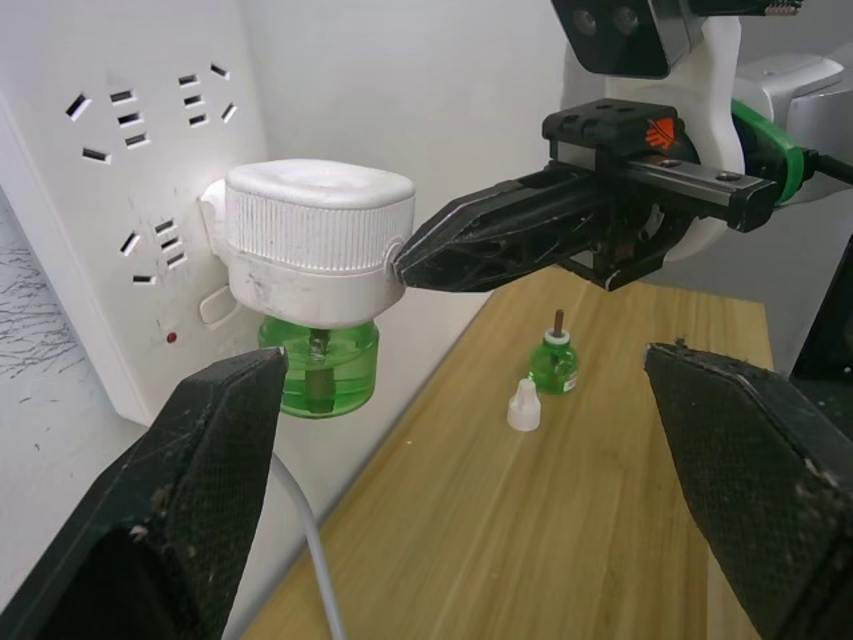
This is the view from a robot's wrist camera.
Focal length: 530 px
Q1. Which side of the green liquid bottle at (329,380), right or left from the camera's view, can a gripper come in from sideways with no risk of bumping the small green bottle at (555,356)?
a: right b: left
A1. b: left

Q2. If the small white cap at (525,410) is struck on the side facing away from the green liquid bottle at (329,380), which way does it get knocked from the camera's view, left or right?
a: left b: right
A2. a: left

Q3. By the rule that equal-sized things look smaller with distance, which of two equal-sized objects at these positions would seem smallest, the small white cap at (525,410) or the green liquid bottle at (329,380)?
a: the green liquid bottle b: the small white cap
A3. b: the small white cap

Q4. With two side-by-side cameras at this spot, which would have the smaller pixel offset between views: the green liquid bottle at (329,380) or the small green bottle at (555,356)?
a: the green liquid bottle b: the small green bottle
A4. b: the small green bottle

